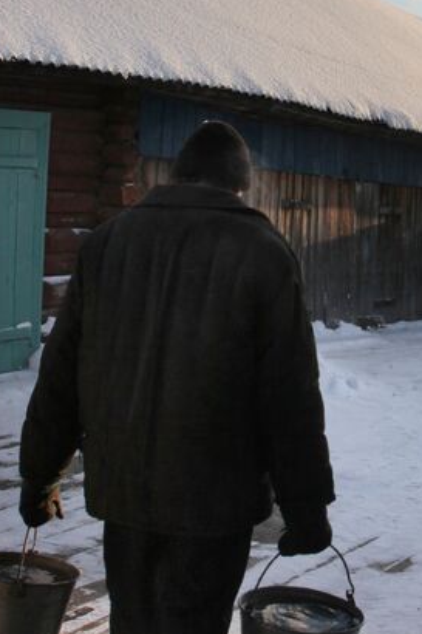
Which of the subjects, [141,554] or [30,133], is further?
[30,133]

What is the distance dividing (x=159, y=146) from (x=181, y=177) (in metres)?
7.97

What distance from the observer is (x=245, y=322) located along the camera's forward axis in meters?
2.62

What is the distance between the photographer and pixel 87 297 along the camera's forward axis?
9.20 ft

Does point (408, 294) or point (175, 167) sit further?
point (408, 294)

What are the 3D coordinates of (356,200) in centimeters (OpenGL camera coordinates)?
(193, 155, -1427)

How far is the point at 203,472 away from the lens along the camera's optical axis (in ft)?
8.74

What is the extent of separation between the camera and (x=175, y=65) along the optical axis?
388 inches

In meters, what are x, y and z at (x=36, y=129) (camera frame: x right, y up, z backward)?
(-1.51, 1.63, -9.43)

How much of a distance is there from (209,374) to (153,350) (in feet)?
0.51

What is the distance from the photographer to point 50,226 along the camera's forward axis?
987cm

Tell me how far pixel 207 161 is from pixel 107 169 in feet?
24.7

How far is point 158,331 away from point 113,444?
31 cm

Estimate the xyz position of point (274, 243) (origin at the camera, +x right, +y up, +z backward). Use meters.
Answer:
(0.15, 0.18, -2.66)

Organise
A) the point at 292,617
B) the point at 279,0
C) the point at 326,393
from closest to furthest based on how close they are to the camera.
the point at 292,617 < the point at 326,393 < the point at 279,0

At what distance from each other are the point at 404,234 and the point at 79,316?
13.1 metres

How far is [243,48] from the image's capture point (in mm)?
11615

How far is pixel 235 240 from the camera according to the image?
8.64ft

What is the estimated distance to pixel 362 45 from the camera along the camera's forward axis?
15.8 m

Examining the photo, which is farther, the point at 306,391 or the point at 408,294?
the point at 408,294

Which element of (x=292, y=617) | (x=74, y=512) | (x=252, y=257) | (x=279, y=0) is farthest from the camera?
(x=279, y=0)

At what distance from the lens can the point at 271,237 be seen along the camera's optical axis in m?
2.66

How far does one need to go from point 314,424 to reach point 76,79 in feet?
23.4
